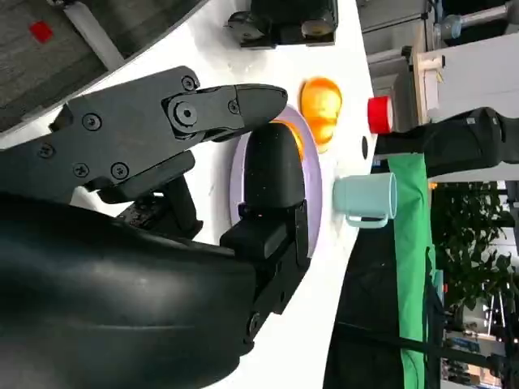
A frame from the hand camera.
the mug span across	11 cm
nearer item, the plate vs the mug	the plate
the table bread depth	42 cm
